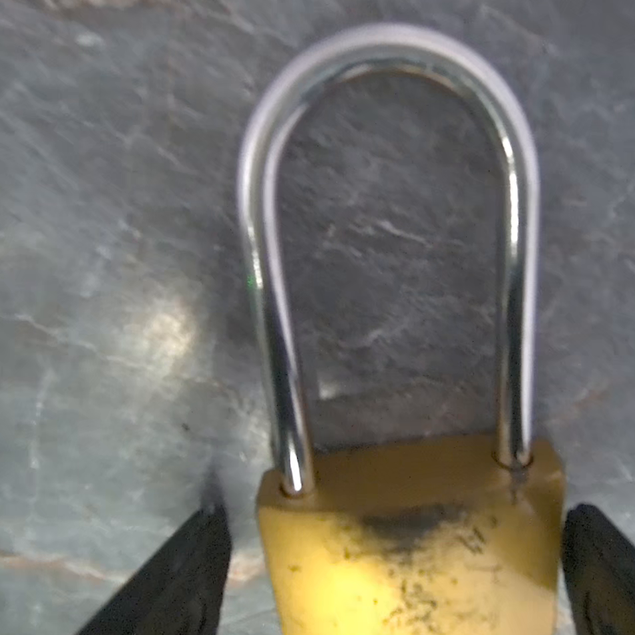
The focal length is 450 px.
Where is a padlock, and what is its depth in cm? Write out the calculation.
Location: (410, 537)
Opposite edges: (263, 360), (532, 343)
Apparent size = sqrt((532 - 263)^2 + (360 - 343)^2) = 270 px
True size: about 5.0 cm
Depth = focal length * true size / apparent size = 450 * 5.0 / 270 = 8.3 cm
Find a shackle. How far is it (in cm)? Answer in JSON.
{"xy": [371, 47], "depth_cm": 6.7}
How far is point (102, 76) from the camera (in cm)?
6.6
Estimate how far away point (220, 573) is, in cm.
9.4
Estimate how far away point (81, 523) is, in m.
0.093
